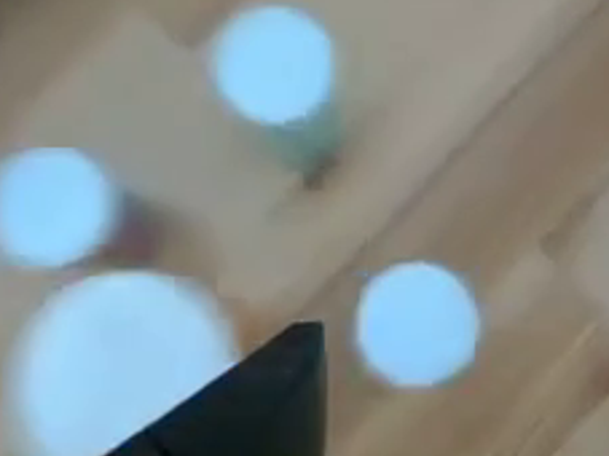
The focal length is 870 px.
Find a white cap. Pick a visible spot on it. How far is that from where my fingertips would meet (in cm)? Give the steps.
Where the fingertips would meet: pixel (477, 363), depth ≈ 11.0 cm
White cap: pixel (124, 347), depth ≈ 17.4 cm
Forward = object depth - fingertip depth = 17.4 - 11.0 = 6.4 cm
Right of the fingertips ≈ -6.5 cm
Down from the fingertips ≈ 0.8 cm
Total distance = √(forward² + right² + down²) = √(6.4² + (-6.5)² + 0.8²) = 9.2 cm
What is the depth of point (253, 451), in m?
0.071
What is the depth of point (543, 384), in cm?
24.2
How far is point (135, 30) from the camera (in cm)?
24.9
